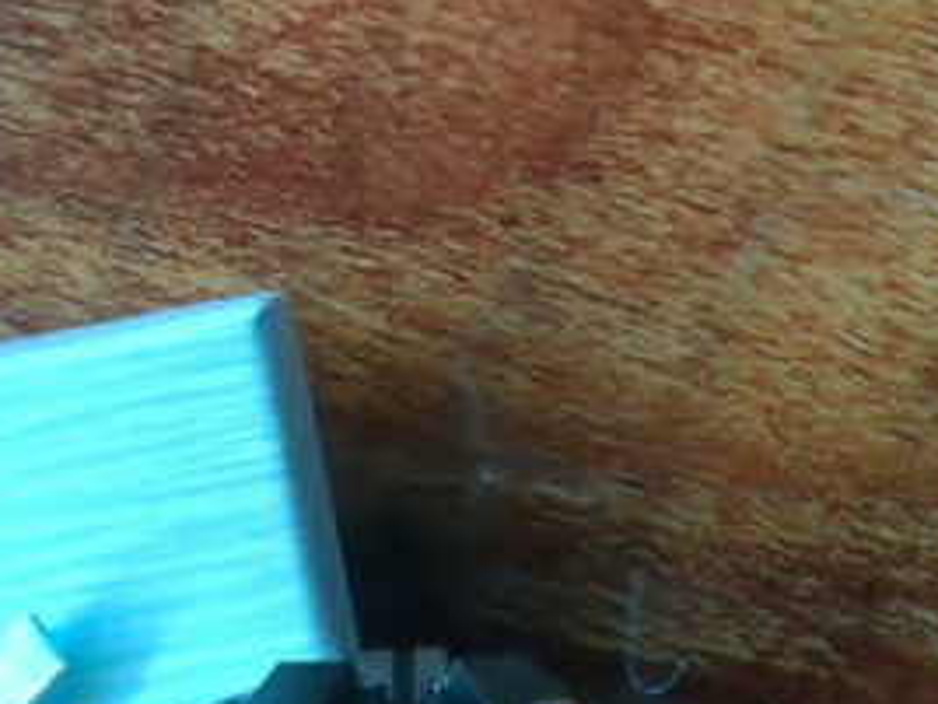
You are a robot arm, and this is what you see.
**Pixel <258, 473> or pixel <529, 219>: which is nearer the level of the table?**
It's pixel <529, 219>.

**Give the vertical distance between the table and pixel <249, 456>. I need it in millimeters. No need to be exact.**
Its height is 72 millimetres.

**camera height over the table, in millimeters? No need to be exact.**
It's 296 millimetres up.

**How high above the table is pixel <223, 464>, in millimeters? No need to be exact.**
Its height is 73 millimetres.

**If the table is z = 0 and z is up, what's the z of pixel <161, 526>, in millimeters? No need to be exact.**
Its height is 76 millimetres.

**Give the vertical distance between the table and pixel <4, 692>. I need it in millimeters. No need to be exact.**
It's 82 millimetres up.

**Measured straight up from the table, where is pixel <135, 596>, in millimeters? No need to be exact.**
It's 78 millimetres up.

